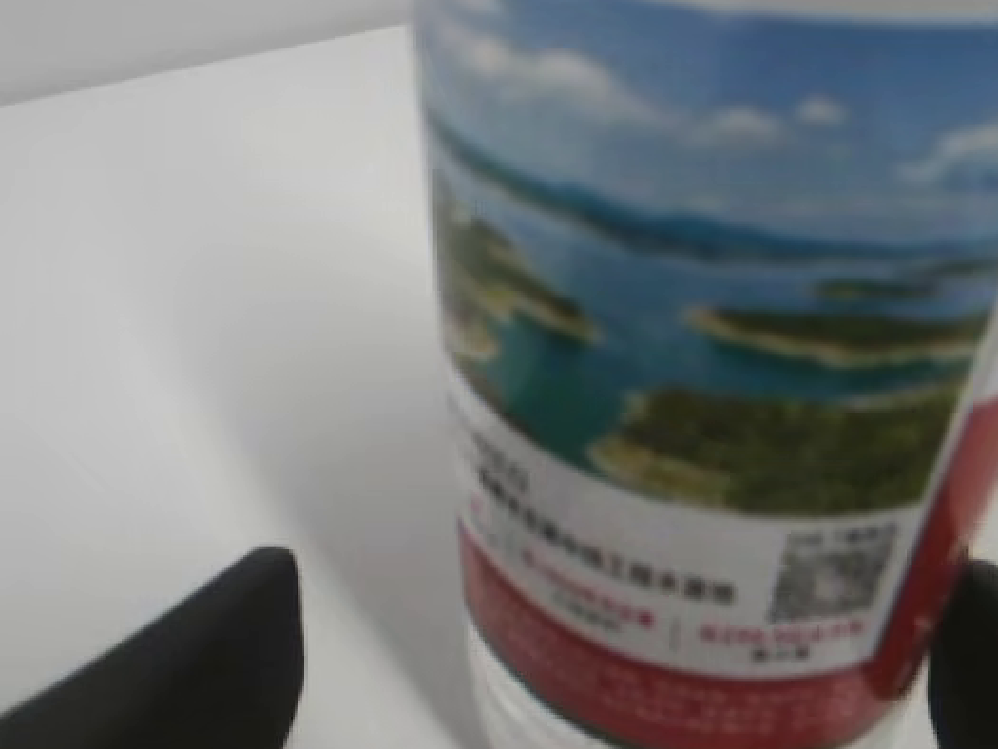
**Sideways move to line up with the bottle near [780, 187], please. [millimetres] Roughly is fine. Answer in JSON. Use signs: + is right.**
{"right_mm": 8}

**Guess how far the bottle near [780, 187] is from the lens. [millimetres] Roughly is fine. Answer in JSON.**
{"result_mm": 58}

